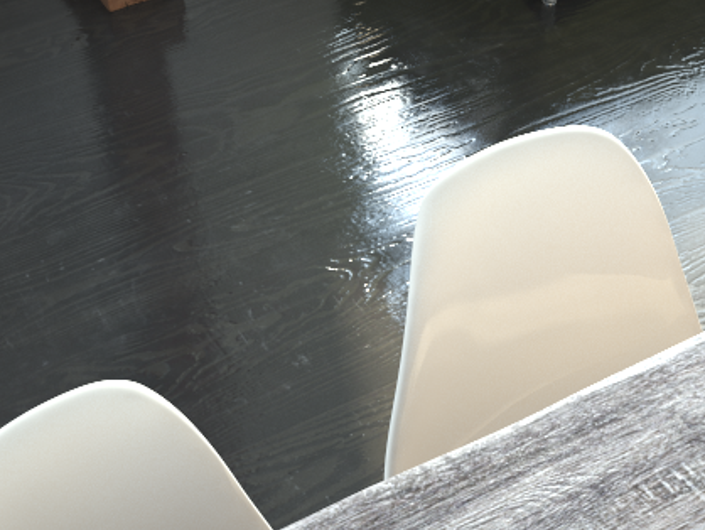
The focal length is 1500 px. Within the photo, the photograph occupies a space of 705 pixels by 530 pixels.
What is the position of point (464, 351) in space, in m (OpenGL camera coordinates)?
(0.12, -0.09, -1.63)

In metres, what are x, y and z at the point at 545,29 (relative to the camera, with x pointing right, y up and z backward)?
(0.39, 0.48, -3.06)

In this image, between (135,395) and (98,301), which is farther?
(98,301)

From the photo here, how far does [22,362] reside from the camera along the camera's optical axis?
2.41m

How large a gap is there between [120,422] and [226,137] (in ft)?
4.97

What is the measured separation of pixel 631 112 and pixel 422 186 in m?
0.46

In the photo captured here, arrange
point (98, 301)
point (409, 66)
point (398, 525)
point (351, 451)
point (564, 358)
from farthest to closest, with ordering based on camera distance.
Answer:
point (409, 66) → point (98, 301) → point (351, 451) → point (564, 358) → point (398, 525)

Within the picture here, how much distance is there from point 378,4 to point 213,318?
37.1 inches

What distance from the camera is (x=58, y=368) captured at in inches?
94.5

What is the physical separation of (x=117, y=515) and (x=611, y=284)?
0.63 meters

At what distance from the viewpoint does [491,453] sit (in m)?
1.31

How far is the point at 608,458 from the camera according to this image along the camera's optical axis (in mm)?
1308

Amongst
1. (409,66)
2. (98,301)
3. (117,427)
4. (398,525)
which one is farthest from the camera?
(409,66)

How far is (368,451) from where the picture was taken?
2295 millimetres

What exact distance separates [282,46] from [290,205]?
0.47 meters

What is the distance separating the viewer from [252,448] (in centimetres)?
229

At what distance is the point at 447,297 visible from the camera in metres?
1.57

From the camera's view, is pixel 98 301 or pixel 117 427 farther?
pixel 98 301

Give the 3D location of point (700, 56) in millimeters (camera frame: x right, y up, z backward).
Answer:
(686, 413, -2999)

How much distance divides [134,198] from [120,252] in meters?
0.14

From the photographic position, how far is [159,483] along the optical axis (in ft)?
4.56

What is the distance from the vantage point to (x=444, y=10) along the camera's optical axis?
3.10m
